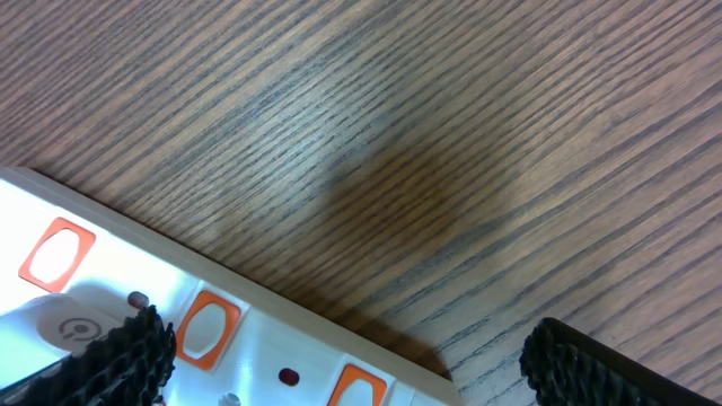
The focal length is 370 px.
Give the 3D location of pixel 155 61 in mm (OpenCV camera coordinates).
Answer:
(-75, -52, 134)

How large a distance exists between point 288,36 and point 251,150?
43 mm

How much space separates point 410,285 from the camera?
137mm

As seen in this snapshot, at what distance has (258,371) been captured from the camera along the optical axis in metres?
0.12

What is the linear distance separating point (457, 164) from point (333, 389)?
88mm

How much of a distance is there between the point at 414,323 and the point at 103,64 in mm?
151

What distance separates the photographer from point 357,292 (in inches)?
5.44

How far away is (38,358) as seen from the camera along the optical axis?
8.6cm

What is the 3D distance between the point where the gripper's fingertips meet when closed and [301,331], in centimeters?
3.4

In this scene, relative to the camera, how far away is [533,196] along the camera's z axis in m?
0.13

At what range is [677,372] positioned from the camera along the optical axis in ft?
0.45

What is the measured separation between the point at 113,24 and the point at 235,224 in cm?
8.6

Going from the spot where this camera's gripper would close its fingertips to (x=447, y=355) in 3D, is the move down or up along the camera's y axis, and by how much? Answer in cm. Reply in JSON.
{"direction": "down", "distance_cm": 2.4}

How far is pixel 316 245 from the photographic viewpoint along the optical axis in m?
0.14

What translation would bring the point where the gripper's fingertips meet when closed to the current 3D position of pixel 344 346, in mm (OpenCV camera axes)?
(-4, 15, 30)

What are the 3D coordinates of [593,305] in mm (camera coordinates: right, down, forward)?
(89, 39, 137)

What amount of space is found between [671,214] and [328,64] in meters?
0.14

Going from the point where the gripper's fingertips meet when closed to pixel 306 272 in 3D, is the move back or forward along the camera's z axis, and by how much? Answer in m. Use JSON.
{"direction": "forward", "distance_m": 0.043}

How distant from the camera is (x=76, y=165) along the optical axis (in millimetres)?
138

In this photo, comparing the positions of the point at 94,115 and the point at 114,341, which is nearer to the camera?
the point at 114,341

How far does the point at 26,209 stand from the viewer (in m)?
0.12

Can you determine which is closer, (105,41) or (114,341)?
(114,341)

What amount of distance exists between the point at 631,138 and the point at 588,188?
23mm

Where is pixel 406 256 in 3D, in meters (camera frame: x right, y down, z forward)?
(0.018, 0.020, 0.136)
